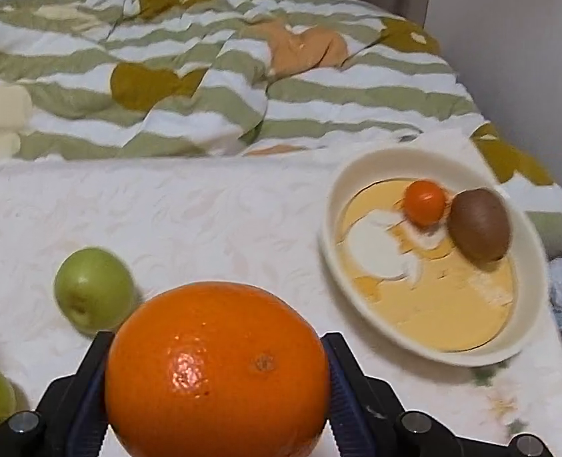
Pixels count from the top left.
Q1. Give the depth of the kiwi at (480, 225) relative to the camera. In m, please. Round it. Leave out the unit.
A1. 0.30

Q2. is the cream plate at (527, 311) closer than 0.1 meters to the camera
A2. No

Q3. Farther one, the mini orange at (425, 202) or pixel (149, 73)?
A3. pixel (149, 73)

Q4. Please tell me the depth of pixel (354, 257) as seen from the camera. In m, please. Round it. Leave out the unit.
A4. 0.30

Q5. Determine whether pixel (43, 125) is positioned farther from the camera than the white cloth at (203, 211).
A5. Yes

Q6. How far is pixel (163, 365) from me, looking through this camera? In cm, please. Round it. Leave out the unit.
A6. 8

